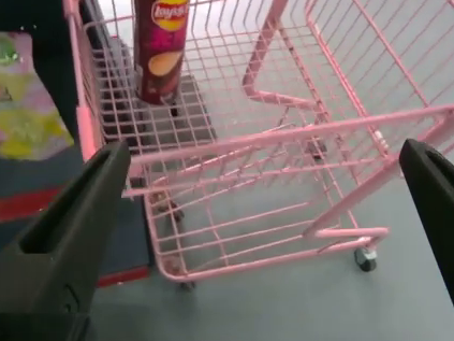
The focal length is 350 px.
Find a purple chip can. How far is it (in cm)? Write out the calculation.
Position in the image: (160, 29)
Endpoints: (135, 37), (185, 37)
Apparent size = 185 − 135 = 50 px
Real size ≈ 5.8 cm
Distance from the camera = focal length × real size ÷ apparent size = 350 × 5.8 ÷ 50 = 40.6 cm
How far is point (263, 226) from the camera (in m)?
1.03
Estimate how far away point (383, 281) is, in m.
1.05
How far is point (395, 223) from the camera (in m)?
1.14
